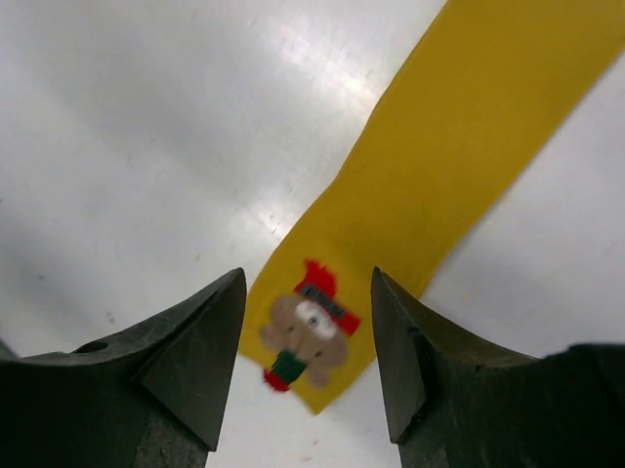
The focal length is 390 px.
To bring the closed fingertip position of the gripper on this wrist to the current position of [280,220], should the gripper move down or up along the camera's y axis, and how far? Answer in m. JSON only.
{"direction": "up", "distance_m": 0.025}

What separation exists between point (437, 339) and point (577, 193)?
0.535 ft

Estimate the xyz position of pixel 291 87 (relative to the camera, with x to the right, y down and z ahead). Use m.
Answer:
(-0.017, -0.083, 0.220)

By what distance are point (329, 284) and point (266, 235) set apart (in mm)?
50

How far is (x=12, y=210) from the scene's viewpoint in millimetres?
275

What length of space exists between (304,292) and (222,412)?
11.0 cm

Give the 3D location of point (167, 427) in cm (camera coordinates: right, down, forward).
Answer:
(-3.0, 3.9, 7.5)

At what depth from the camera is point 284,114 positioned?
22.3cm

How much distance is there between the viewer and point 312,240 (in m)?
0.223

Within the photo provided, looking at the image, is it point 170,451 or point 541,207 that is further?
point 541,207

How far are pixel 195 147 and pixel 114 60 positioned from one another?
0.258 feet

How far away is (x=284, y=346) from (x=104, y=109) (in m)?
0.191

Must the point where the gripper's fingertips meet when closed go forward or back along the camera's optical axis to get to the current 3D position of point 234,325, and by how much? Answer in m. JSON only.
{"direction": "back", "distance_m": 0.020}

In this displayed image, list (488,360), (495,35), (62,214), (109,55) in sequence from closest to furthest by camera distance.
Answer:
(488,360)
(495,35)
(109,55)
(62,214)

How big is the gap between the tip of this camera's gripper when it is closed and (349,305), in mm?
74

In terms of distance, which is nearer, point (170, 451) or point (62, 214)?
point (170, 451)

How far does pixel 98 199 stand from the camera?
0.258m

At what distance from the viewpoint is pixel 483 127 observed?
0.198m

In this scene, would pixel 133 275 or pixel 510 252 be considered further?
pixel 133 275

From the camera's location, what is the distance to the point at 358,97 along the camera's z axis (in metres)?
0.213

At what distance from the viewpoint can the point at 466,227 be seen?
0.207 m

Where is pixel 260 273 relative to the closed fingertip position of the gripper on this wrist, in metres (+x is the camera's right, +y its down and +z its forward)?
(-0.032, 0.007, 0.087)

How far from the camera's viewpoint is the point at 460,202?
20.6 cm

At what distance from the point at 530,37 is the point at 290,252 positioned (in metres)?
0.167

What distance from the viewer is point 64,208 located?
26.4 cm

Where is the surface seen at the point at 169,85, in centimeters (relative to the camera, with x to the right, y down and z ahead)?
(-9.4, -9.1, 23.6)

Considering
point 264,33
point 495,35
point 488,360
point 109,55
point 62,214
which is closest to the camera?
point 488,360
